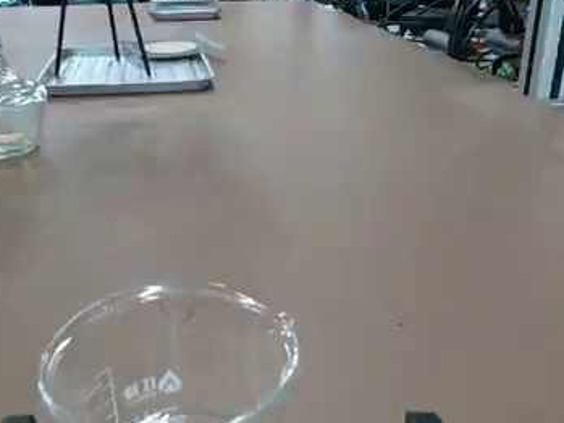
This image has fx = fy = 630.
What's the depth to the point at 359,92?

69.5 cm

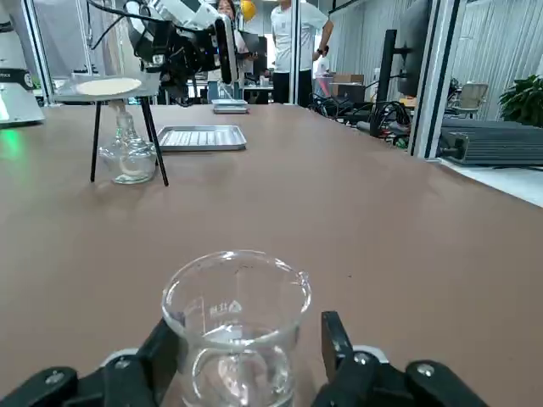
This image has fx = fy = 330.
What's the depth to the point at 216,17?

57.2 cm

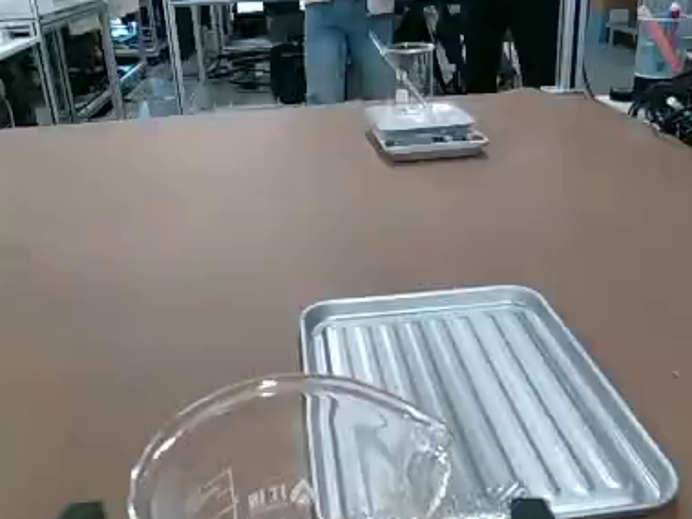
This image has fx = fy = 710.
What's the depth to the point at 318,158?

101.0 cm

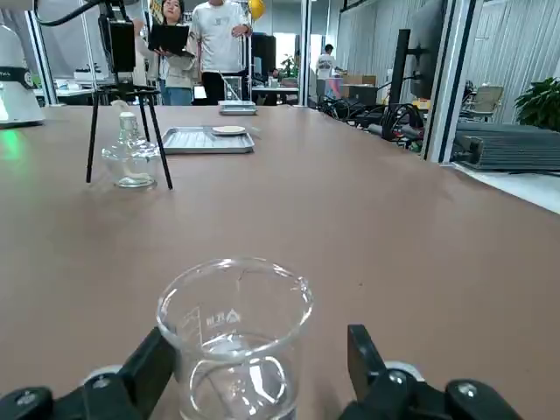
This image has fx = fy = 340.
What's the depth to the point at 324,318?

22.9 cm

